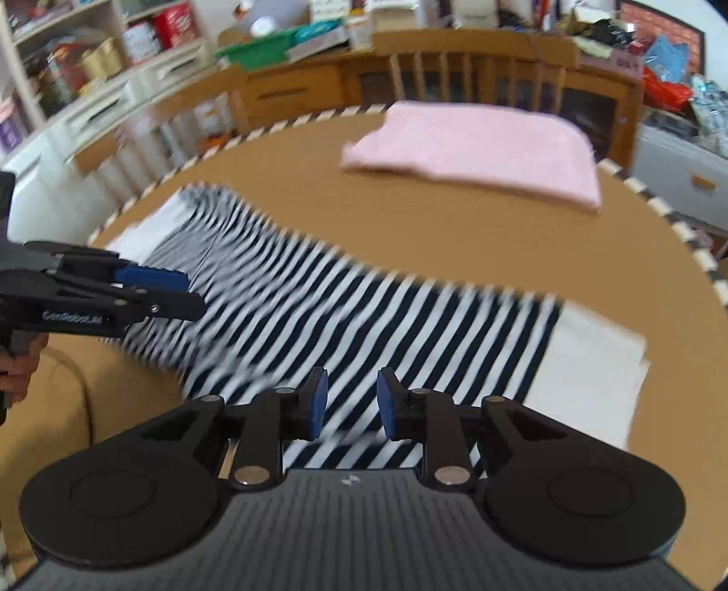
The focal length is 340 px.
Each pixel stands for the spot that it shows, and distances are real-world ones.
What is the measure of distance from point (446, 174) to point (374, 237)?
11.7 centimetres

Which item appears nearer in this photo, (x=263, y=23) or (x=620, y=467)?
(x=620, y=467)

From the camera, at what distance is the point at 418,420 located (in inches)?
3.62

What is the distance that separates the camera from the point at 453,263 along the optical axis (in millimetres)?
262

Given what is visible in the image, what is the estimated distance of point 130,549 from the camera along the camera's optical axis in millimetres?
32

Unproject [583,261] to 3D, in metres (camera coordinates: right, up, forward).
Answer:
(0.196, 0.034, 0.243)

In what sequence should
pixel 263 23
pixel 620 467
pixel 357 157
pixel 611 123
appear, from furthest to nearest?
1. pixel 263 23
2. pixel 611 123
3. pixel 357 157
4. pixel 620 467

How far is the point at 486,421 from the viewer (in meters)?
0.08

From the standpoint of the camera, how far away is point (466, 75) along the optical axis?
0.63 metres

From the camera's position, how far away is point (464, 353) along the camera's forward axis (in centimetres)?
20.5

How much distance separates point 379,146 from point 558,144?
23.6 centimetres

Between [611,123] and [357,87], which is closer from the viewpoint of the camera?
[611,123]

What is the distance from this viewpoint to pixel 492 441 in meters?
0.07

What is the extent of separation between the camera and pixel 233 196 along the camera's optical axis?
36.9cm

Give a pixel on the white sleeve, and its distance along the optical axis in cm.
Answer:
(592, 359), 18.2 cm

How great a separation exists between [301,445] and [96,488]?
5.84 inches

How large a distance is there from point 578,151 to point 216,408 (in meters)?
0.46

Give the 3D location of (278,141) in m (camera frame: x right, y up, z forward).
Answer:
(-0.128, 0.264, 0.503)
